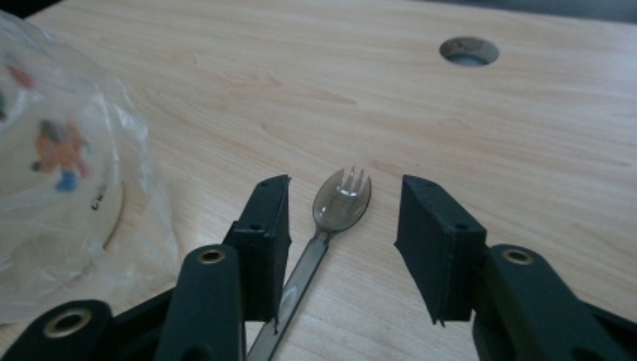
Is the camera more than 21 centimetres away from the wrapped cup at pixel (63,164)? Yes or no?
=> no
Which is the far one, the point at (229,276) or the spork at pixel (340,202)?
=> the spork at pixel (340,202)
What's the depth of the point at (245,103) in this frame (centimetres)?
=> 27.0 centimetres
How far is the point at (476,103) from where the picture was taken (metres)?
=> 0.240 metres
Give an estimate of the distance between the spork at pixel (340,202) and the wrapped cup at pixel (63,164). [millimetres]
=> 146 millimetres
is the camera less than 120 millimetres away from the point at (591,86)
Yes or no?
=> no
